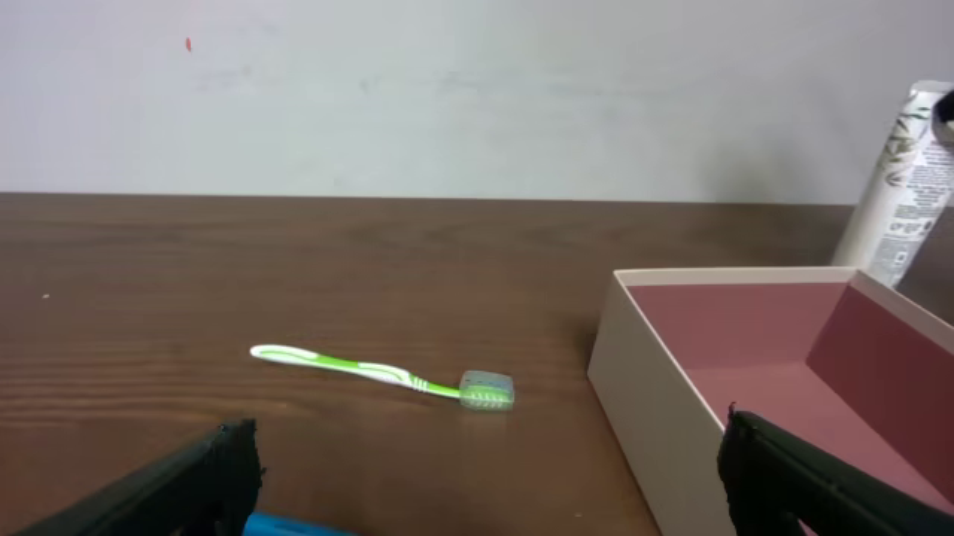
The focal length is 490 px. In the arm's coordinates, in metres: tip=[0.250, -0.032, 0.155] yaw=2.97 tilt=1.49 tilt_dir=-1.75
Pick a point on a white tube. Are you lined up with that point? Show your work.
White tube: pixel (902, 206)
Where the gripper would land if lowered vertically: below the image
Gap right in the image ≈ 0.329 m
Gap up in the image ≈ 0.274 m
Image right, in the arm's axes = (cos(yaw), sin(yaw)) = (cos(2.97), sin(2.97)) = (-0.985, 0.171)
Image up, in the arm's axes = (-sin(yaw), cos(yaw)) = (-0.171, -0.985)
Move = gap right × image right + gap up × image up = 0.329 × (-0.985, 0.171) + 0.274 × (-0.171, -0.985) = (-0.371, -0.214) m
Target = tip + move = (0.250, -0.032) + (-0.371, -0.214) = (-0.121, -0.246) m
Length of the move = √((-0.371)² + (-0.214)²) = 0.428 m
Lined up (within 0.02 m)? 0.428 ≥ 0.02, so no
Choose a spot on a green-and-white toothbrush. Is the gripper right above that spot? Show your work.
Green-and-white toothbrush: pixel (485, 393)
Where the gripper would land if lowered vertically: below the image
Gap right in the image ≈ 0.021 m
Gap up in the image ≈ 0.168 m
Image right, in the arm's axes = (cos(yaw), sin(yaw)) = (cos(2.97), sin(2.97)) = (-0.985, 0.171)
Image up, in the arm's axes = (-sin(yaw), cos(yaw)) = (-0.171, -0.985)
Move = gap right × image right + gap up × image up = 0.021 × (-0.985, 0.171) + 0.168 × (-0.171, -0.985) = (-0.049, -0.162) m
Target = tip + move = (0.250, -0.032) + (-0.049, -0.162) = (0.201, -0.194) m
Length of the move = √((-0.049)² + (-0.162)²) = 0.169 m
Lined up (within 0.02 m)? 0.169 ≥ 0.02, so no
